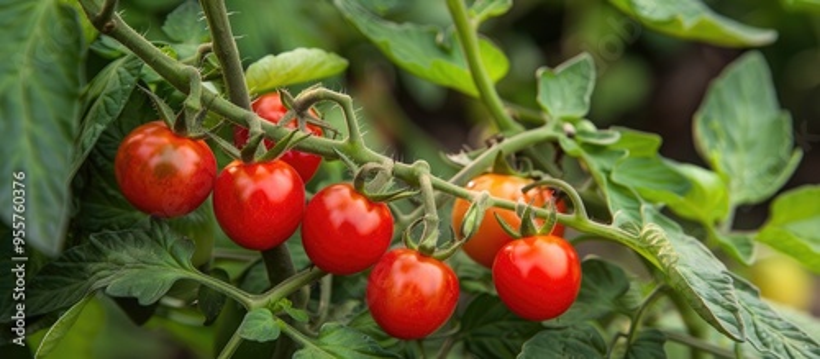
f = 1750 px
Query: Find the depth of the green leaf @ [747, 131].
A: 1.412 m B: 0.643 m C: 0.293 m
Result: B
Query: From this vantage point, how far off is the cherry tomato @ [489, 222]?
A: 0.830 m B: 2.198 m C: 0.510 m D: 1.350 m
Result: C
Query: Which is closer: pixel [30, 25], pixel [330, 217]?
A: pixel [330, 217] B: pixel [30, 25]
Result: B
